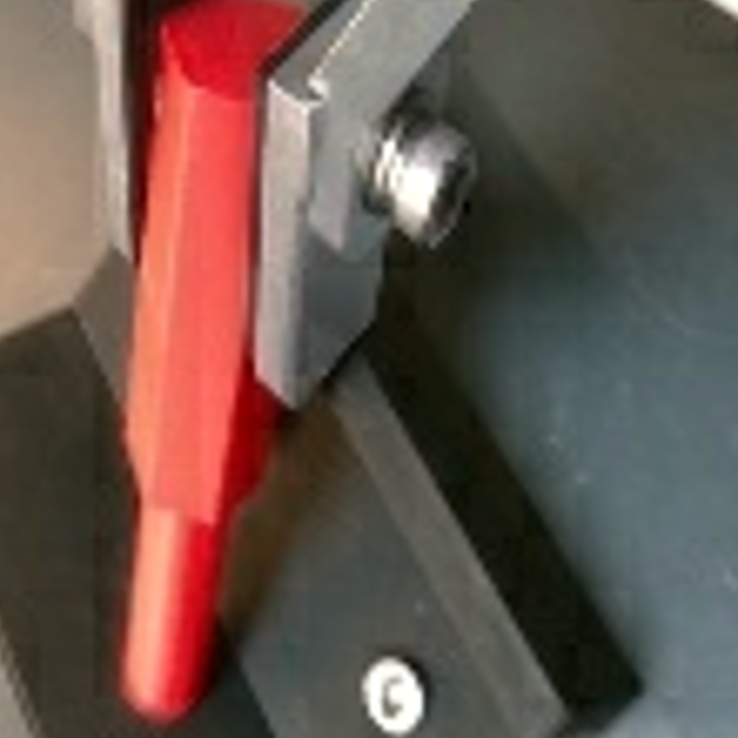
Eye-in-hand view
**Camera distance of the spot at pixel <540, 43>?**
Somewhere near 0.197 metres.

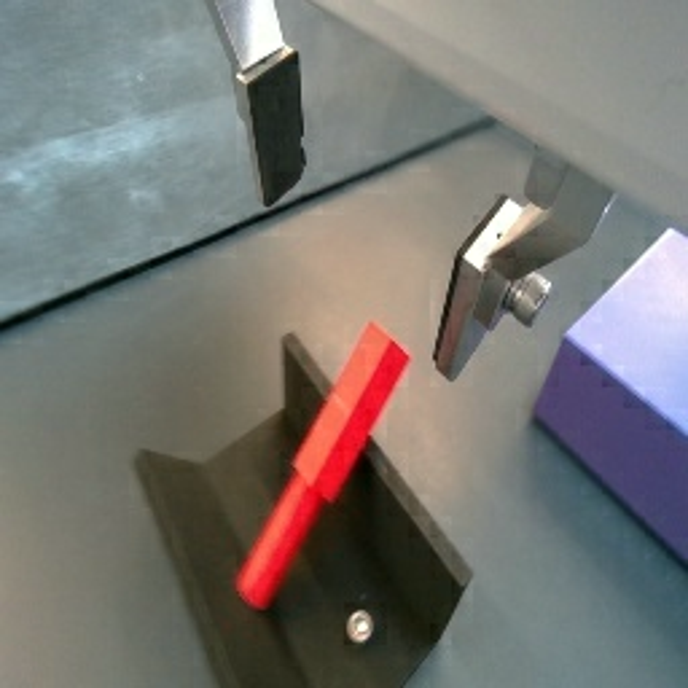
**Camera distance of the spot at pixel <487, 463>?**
Somewhere near 0.239 metres.

